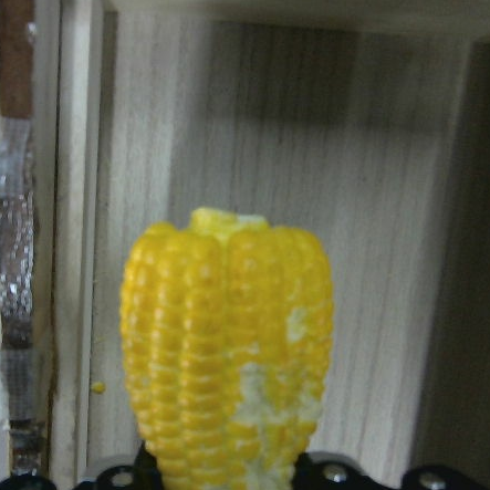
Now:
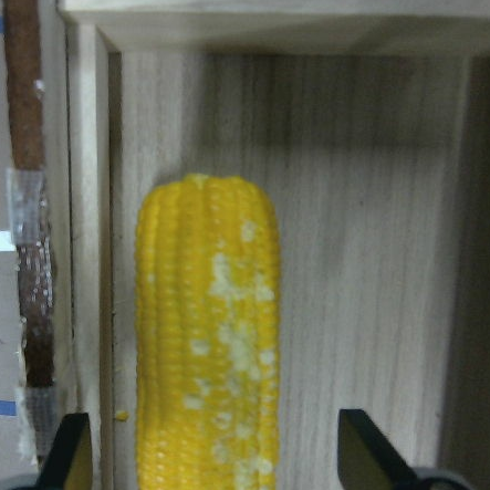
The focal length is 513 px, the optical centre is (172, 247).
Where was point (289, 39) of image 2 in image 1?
[291, 7]
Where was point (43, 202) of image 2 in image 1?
[29, 154]
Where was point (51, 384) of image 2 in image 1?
[27, 344]
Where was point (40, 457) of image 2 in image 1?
[12, 423]
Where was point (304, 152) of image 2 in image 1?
[299, 128]
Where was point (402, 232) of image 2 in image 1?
[391, 216]
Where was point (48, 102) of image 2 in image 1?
[39, 48]
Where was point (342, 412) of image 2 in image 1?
on the gripper
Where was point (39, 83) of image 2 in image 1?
[31, 26]
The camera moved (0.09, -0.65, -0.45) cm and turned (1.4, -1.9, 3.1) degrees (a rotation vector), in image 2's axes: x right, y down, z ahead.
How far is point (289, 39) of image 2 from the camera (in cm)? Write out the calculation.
In image 1: (291, 7)
Lens distortion: small
With the camera's turn undone = (291, 7) rotated by (-1.4, 1.9, -3.1) degrees = (295, 14)
Disparity in y = 14 - 39 = -25 px
Pixels from centre = 14 - 247 = -233 px
Depth = (focal length · move down - pixels from centre · move ahead) / disparity = (513 · (-0.65) - (-233) · (-0.45)) / (-25) = (-333.45 - 104.85) / (-25) = -438.3 / (-25) = 17.5 cm
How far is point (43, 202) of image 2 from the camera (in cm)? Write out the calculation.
In image 1: (29, 154)
Lens distortion: small
With the camera's turn undone = (29, 154) rotated by (-1.4, 1.9, -3.1) degrees = (43, 175)
Disparity in y = 175 - 202 = -27 px
Pixels from centre = 175 - 247 = -72 px
Depth = (focal length · move down - pixels from centre · move ahead) / disparity = (513 · (-0.65) - (-72) · (-0.45)) / (-27) = (-333.45 - 32.4) / (-27) = -365.85 / (-27) = 13.6 cm
